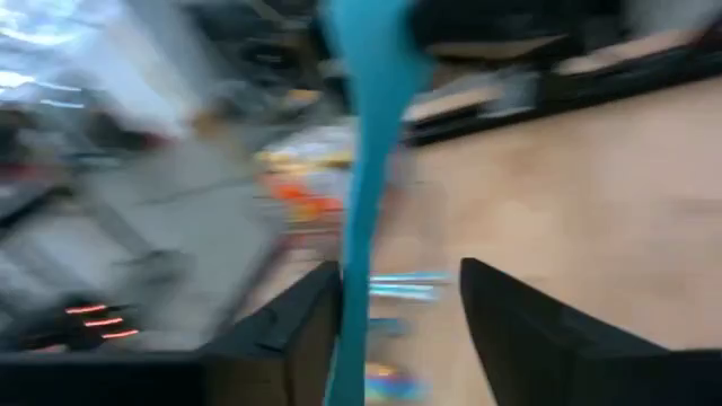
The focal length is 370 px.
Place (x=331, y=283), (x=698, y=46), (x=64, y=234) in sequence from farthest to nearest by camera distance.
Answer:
(x=64, y=234) > (x=698, y=46) > (x=331, y=283)

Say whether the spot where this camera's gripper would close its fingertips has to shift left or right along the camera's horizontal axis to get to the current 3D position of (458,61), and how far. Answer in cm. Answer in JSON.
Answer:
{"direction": "right", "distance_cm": 2.3}

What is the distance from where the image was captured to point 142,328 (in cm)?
231.6

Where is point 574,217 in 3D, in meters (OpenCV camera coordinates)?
(0.204, 0.010, 0.352)

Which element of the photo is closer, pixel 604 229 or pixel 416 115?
pixel 604 229

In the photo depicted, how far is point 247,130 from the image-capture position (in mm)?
3932

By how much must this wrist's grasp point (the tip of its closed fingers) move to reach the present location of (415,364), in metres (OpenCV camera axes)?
(0.034, 0.115, 0.199)

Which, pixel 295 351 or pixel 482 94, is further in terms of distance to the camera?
pixel 482 94

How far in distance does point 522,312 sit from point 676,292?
27.1 centimetres

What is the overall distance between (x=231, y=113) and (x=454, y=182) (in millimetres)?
3870

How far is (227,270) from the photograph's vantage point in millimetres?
2437

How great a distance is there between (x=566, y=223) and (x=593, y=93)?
225 mm

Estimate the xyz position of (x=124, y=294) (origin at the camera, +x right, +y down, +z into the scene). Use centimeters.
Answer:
(-171.4, 63.2, 259.2)

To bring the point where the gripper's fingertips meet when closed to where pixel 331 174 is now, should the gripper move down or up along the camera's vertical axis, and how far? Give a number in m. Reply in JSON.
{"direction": "up", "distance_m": 0.059}

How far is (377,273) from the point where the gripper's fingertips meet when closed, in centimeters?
31.7

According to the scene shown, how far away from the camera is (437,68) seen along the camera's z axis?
0.119m

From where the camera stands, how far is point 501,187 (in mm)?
438

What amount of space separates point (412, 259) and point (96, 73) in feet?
15.083

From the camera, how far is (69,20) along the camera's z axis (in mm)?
3496

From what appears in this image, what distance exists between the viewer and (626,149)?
391mm

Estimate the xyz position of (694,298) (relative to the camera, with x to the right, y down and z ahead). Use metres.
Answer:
(0.228, 0.063, 0.250)

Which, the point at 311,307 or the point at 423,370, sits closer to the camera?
the point at 311,307

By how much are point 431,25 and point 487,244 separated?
300 millimetres

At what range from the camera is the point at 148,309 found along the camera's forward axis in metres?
2.485

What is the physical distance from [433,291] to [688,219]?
221mm

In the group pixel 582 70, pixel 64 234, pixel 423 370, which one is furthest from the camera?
pixel 64 234

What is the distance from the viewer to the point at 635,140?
395mm
